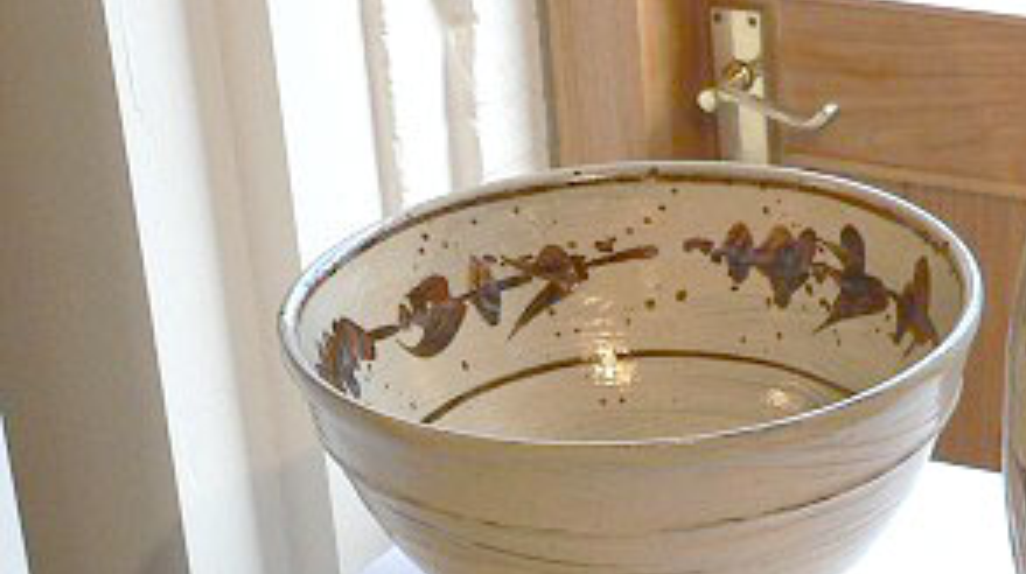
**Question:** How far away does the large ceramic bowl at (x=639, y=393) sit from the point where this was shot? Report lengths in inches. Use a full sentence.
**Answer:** Looking through the camera, the large ceramic bowl at (x=639, y=393) is about 80.2 inches away.

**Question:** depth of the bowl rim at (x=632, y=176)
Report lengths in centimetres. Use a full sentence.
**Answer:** The bowl rim at (x=632, y=176) is at a depth of 202.9 centimetres.

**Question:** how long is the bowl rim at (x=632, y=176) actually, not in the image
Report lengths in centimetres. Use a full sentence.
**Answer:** The length of the bowl rim at (x=632, y=176) is about 33.4 centimetres.

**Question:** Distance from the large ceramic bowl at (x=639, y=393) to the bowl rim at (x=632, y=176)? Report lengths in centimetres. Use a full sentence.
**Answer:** The segment joining the bowl rim at (x=632, y=176) and the large ceramic bowl at (x=639, y=393) has a length of 11.2 centimetres.

